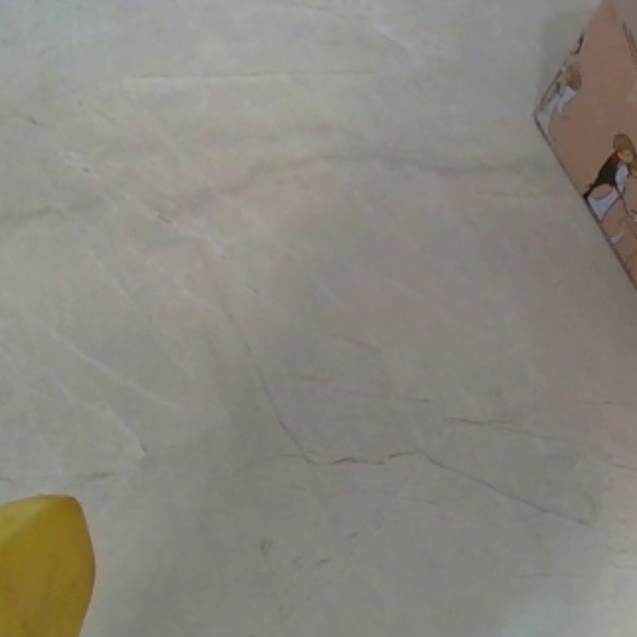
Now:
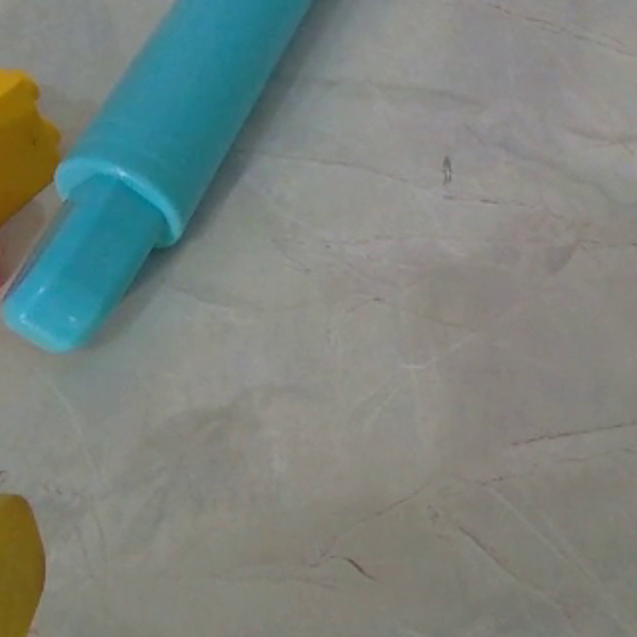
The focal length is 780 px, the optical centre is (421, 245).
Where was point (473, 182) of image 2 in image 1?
out of view
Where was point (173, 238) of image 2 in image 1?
out of view
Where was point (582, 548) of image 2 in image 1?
[163, 123]
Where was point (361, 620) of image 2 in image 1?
[33, 142]
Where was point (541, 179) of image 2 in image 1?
out of view
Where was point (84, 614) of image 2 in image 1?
out of view
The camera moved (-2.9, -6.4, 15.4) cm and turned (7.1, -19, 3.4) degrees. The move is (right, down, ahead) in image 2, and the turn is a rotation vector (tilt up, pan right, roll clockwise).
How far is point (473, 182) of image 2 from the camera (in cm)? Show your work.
Same point in image 1: out of view, so can't triangulate
Estimated depth ≈ 21.1 cm
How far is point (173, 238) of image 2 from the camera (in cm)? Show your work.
Same point in image 1: out of view, so can't triangulate
Estimated depth ≈ 18.5 cm
